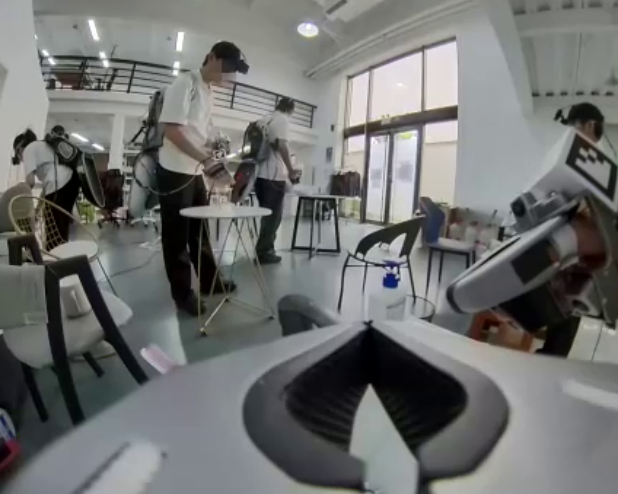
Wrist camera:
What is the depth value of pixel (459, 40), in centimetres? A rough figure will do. 236 centimetres
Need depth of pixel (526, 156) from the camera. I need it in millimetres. 2053 millimetres
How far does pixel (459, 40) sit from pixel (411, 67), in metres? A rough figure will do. 1.32 metres
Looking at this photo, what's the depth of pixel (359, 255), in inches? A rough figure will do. 52 inches
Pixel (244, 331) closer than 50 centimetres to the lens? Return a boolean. False
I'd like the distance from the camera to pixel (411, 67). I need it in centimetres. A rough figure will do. 357 centimetres
